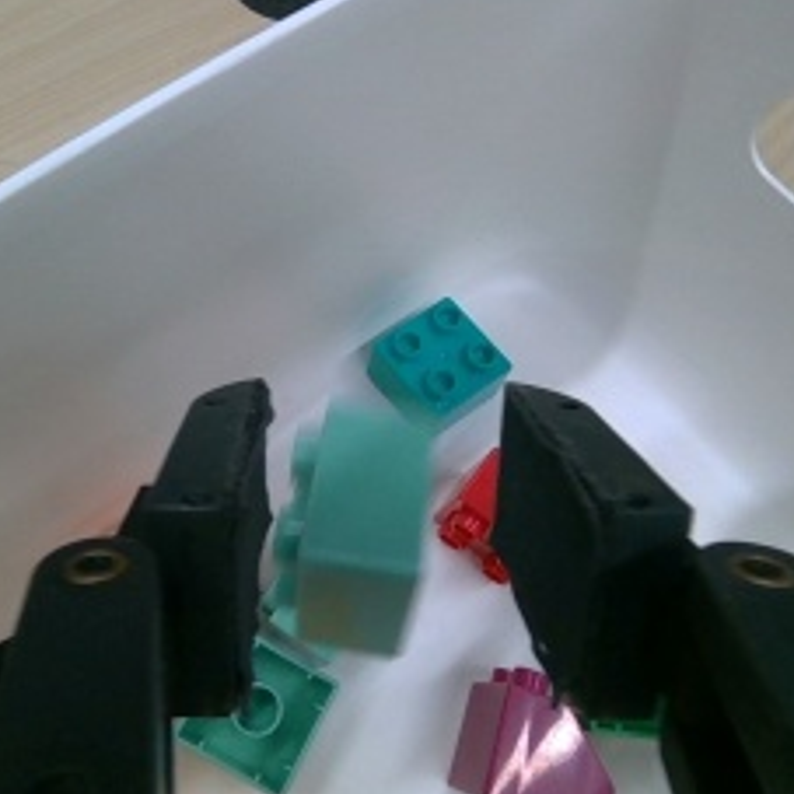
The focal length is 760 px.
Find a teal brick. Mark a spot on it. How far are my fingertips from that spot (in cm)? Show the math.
Where the fingertips would meet: pixel (390, 452), depth ≈ 11.2 cm
Teal brick: pixel (438, 358), depth ≈ 23.1 cm
Forward = object depth − fingertip depth = 23.1 − 11.2 = 11.9 cm
Right of the fingertips ≈ 2.6 cm
Down from the fingertips ≈ -2.2 cm
Distance = √(forward² + right² + down²) = √(11.9² + 2.6² + (-2.2)²) = 12.4 cm
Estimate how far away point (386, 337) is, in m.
0.234
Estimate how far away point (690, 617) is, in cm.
7.0
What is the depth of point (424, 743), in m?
0.214
